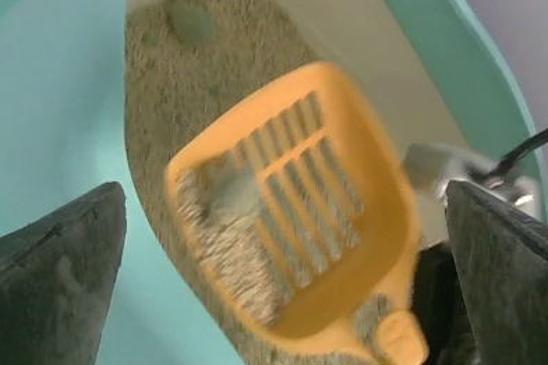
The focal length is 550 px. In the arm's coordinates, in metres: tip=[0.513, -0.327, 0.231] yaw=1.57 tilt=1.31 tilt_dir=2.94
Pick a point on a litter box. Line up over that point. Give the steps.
Litter box: at (17, 119)
Going straight down, the gripper lands at: (69, 266)
Offset right in the image ~ -0.058 m
Offset up in the image ~ 0.033 m
Image right, in the arm's axes = (cos(yaw), sin(yaw)) = (cos(1.57), sin(1.57)) = (0.001, 1.000)
Image up, in the arm's axes = (-sin(yaw), cos(yaw)) = (-1.000, 0.001)
Move = offset right * image right + offset up * image up = -0.058 * (0.001, 1.000) + 0.033 * (-1.000, 0.001) = (-0.033, -0.058) m
Target = tip + move = (0.513, -0.327) + (-0.033, -0.058) = (0.480, -0.385) m
Length of the move = sqrt((-0.033)**2 + (-0.058)**2) = 0.067 m
Lined up before the move (within 0.02 m)? 0.067 >= 0.02, so no
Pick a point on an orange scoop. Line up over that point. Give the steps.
Orange scoop: at (333, 218)
Going straight down, the gripper lands at: (69, 266)
Offset right in the image ~ 0.084 m
Offset up in the image ~ 0.016 m
Image right, in the arm's axes = (cos(yaw), sin(yaw)) = (cos(1.57), sin(1.57)) = (0.001, 1.000)
Image up, in the arm's axes = (-sin(yaw), cos(yaw)) = (-1.000, 0.001)
Move = offset right * image right + offset up * image up = 0.084 * (0.001, 1.000) + 0.016 * (-1.000, 0.001) = (-0.016, 0.084) m
Target = tip + move = (0.513, -0.327) + (-0.016, 0.084) = (0.497, -0.243) m
Length of the move = sqrt((-0.016)**2 + 0.084**2) = 0.086 m
Lined up before the move (within 0.02 m)? 0.086 >= 0.02, so no
